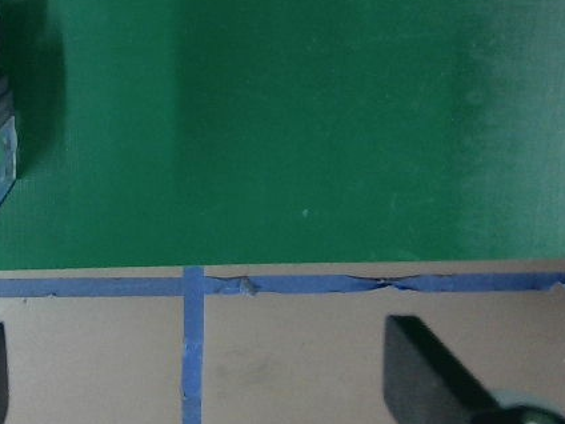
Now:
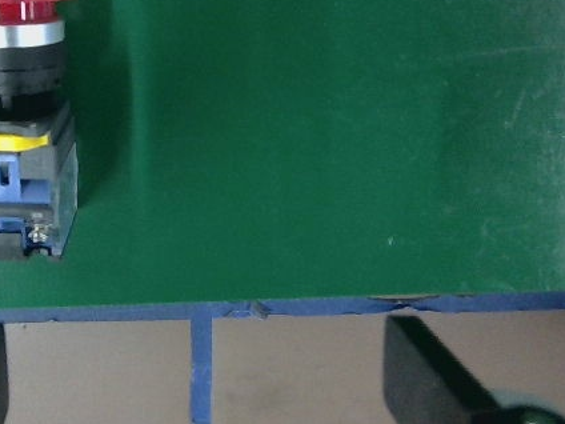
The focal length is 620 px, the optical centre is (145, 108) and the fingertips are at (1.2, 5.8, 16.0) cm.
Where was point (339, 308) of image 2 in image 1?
[324, 287]
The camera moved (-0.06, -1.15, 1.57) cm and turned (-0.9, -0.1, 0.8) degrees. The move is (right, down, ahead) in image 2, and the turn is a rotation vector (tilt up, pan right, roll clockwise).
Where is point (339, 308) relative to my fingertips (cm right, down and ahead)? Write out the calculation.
Same point in image 1: (324, 287)
Lens distortion: small
With the camera's turn undone = (324, 287) rotated by (0.9, 0.1, -0.8) degrees = (327, 274)
Shift in y = 274 - 308 = -34 px
Pixels from centre = 274 - 108 = 166 px
Depth = (focal length × move down - pixels from centre × move ahead) / shift = (620 × (-1.15) - 166 × 1.57) / (-34) = (-713 - 260.62) / (-34) = -973.62 / (-34) = 28.6 cm
Right of the camera = (x - centre x) × depth / focal length = (339 - 145) × 28.6 / 620 = 8.9 cm
Down from the camera = (y - centre y) × depth / focal length = (308 - 108) × 28.6 / 620 = 9.2 cm
Offset = (right, down, depth) - fingertips = (8.9, 9.2, 28.6) - (1.2, 5.8, 16.0) = (7.7, 3.4, 12.6) cm
Would the fingertips close on that exact spot? no
